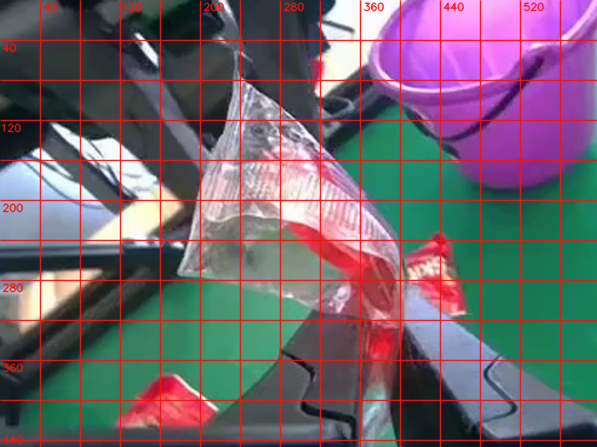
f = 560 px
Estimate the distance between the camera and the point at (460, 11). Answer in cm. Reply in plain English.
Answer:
About 44.7 cm from the camera.
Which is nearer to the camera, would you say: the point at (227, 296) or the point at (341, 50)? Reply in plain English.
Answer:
The point at (227, 296) is nearer the lens.
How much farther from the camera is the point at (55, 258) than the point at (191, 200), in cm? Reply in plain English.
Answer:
Depth difference is 39.6 cm.
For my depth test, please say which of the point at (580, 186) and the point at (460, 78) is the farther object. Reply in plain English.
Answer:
I think the point at (460, 78).
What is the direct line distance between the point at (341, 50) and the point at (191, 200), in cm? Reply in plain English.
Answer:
Around 60.2 cm.
